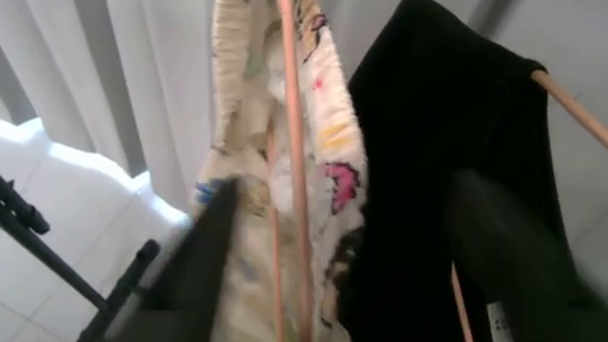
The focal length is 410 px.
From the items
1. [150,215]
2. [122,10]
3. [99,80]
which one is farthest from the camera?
[150,215]

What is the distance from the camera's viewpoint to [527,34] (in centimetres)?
40.4

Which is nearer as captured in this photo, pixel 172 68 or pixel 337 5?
pixel 337 5

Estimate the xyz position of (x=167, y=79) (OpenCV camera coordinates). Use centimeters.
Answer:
(-22.5, -15.1, 69.5)

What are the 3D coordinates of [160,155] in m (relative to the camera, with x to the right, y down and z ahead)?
(-0.317, -0.034, 0.931)

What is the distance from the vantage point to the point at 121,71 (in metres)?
0.807

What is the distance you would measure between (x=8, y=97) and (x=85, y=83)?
14.58 inches

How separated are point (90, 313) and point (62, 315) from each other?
0.063m

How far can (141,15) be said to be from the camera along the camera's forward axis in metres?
0.623

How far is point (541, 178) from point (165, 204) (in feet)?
3.593

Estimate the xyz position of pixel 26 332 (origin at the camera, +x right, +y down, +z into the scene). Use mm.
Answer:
(-659, 384, 968)

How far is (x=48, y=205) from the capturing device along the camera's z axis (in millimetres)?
1135

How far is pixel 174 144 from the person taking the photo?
845 mm

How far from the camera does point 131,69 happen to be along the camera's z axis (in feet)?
2.431

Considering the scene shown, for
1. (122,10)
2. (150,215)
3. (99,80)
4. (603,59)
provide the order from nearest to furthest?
(603,59)
(122,10)
(99,80)
(150,215)

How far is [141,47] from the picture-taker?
0.676m

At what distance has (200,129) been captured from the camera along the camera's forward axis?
2.408 feet

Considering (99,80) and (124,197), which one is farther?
(124,197)

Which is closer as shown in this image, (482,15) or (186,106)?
(482,15)

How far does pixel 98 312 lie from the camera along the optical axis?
99.5 centimetres

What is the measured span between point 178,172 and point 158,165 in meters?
0.065

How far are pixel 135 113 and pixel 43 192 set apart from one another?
51.2 cm

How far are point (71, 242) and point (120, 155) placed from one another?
26.6cm
